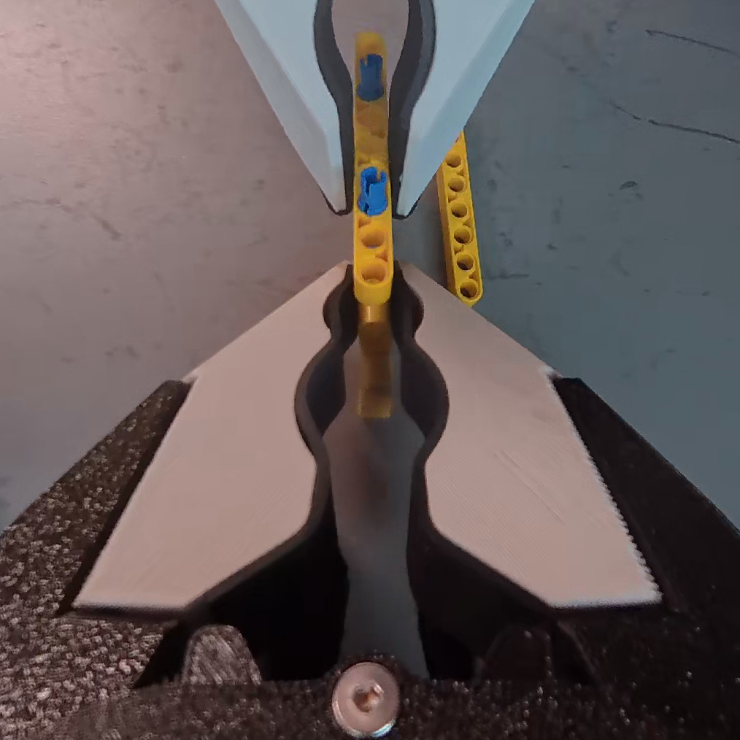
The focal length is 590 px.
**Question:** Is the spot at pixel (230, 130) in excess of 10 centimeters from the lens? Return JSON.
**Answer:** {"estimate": true}

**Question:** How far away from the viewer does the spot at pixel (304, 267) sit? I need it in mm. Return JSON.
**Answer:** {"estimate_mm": 163}

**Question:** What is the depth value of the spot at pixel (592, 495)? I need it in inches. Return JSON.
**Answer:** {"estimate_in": 3.0}

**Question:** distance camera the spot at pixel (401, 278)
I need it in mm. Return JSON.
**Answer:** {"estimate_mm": 123}

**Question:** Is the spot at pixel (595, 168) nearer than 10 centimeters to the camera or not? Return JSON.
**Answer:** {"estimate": false}

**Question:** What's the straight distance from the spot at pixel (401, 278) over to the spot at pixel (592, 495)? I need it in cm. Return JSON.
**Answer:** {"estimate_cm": 6.2}

